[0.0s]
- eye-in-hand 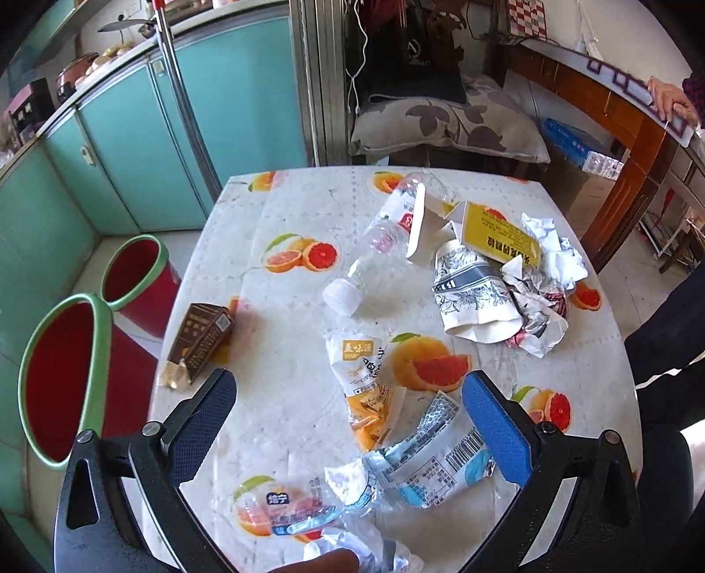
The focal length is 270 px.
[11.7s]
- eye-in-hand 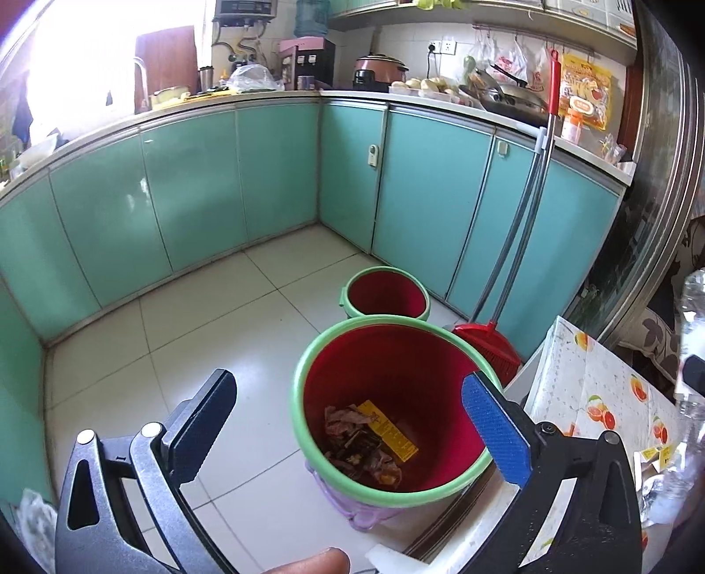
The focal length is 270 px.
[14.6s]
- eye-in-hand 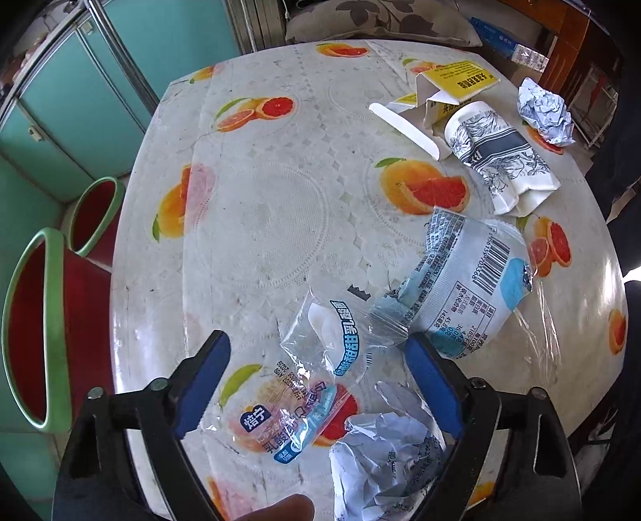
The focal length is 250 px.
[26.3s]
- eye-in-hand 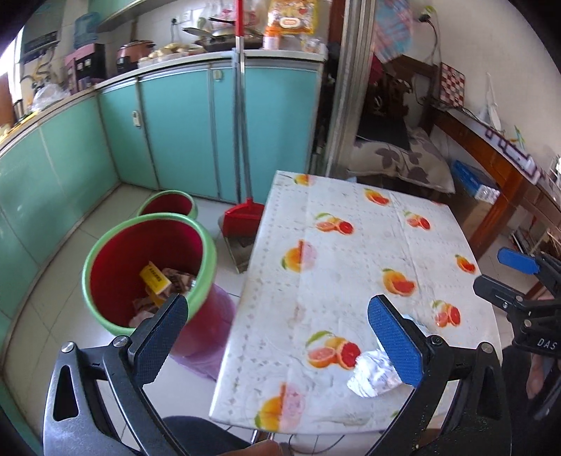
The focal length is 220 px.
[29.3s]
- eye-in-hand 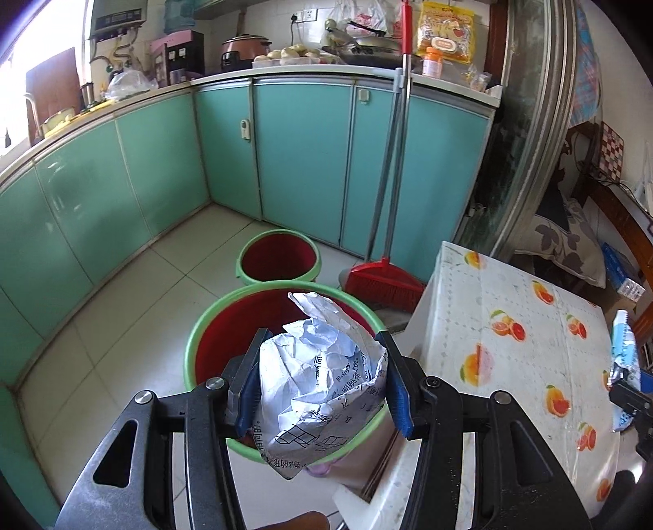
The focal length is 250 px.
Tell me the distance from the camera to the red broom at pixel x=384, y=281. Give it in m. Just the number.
0.811
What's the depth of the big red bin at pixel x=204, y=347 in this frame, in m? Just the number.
0.282
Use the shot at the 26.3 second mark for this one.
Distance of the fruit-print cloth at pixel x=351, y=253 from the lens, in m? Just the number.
0.378
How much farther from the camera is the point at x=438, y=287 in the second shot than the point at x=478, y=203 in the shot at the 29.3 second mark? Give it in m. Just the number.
0.323
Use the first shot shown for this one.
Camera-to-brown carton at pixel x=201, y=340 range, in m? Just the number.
0.210
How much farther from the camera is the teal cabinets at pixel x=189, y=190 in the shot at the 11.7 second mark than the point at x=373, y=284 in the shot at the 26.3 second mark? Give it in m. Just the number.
0.595
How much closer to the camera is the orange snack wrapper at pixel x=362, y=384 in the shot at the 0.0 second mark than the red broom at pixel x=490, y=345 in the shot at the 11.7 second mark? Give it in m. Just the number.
0.576
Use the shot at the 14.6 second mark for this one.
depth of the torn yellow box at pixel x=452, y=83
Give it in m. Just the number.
0.133
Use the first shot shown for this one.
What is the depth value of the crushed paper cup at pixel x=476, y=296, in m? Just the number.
0.210
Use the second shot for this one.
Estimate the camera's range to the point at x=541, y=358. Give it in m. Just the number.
0.397
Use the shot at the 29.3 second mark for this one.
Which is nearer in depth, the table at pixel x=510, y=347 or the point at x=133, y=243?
table at pixel x=510, y=347
